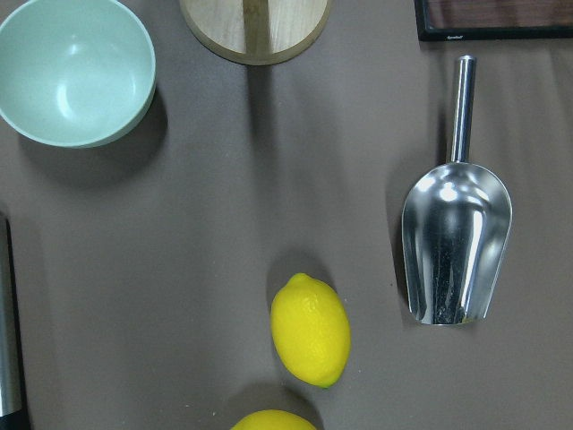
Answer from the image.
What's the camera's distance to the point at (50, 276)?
368 millimetres.

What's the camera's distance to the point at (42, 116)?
362 millimetres.

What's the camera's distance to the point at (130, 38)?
364 millimetres.

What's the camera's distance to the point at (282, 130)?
398 millimetres.

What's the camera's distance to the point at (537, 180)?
408 millimetres.

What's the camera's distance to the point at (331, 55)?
411 millimetres.

